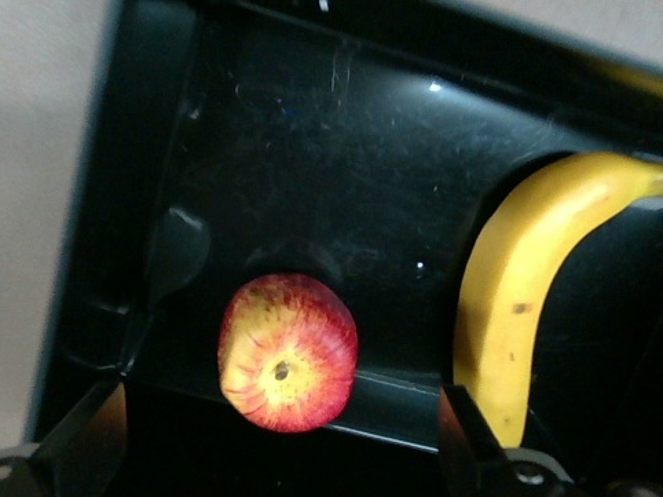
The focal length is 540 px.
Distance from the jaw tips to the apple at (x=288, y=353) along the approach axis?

3.0 inches

